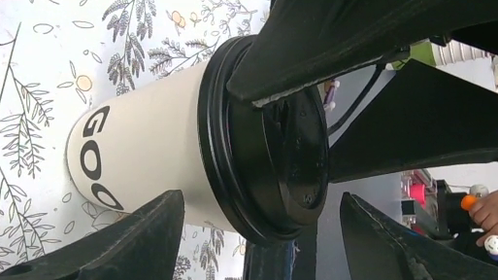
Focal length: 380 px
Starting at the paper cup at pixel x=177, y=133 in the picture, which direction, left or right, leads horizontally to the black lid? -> Right
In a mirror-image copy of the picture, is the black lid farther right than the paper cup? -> No
